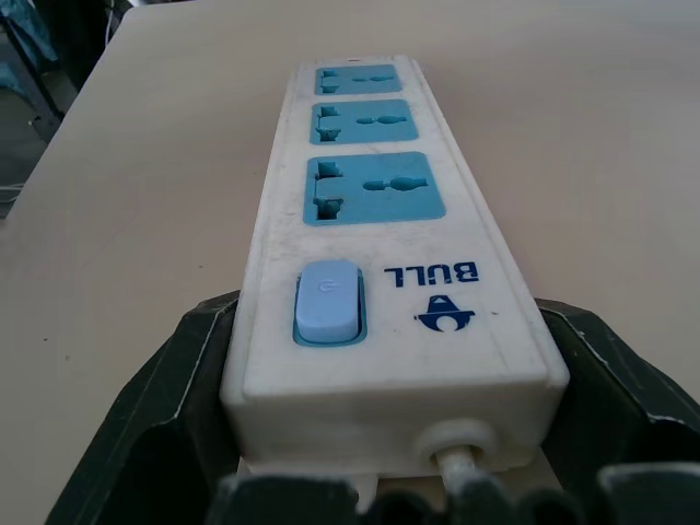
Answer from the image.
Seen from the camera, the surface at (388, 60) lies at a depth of 19 centimetres.
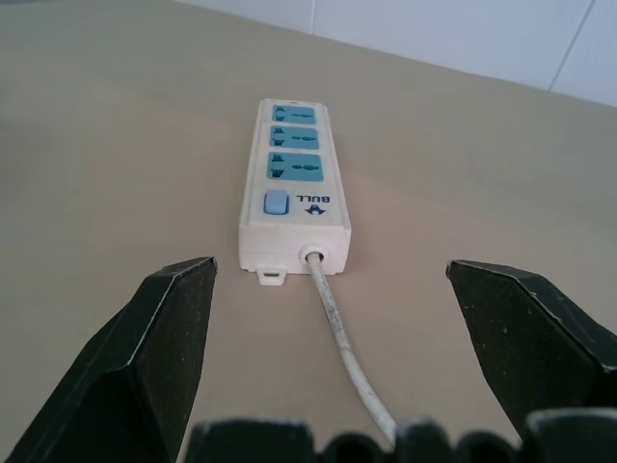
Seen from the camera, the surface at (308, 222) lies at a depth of 21 centimetres.
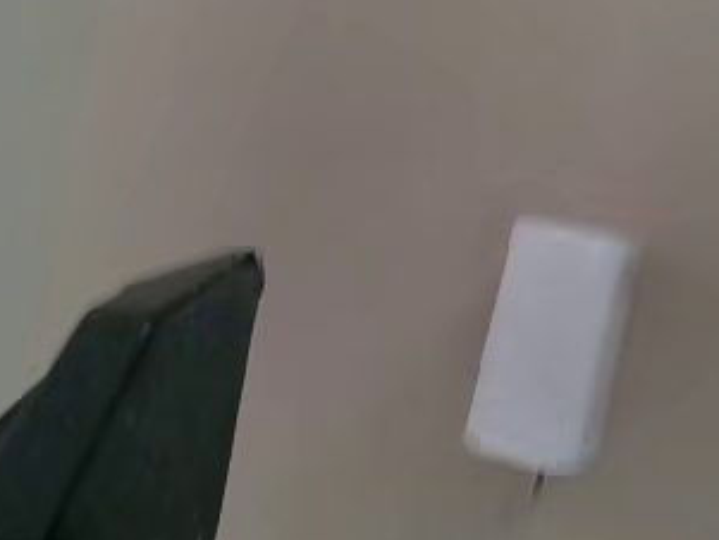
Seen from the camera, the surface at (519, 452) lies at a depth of 18 centimetres.
